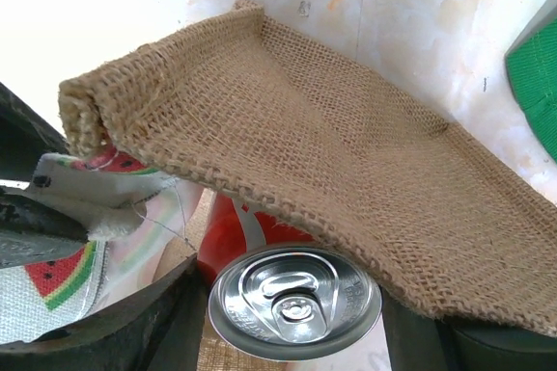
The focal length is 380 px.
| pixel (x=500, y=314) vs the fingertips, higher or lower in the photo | Lower. |
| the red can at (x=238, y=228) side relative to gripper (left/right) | Left. |
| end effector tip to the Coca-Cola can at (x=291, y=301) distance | 1.3 inches. |
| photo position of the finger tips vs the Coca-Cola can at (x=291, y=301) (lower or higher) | Higher. |
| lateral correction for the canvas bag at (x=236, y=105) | Left. |
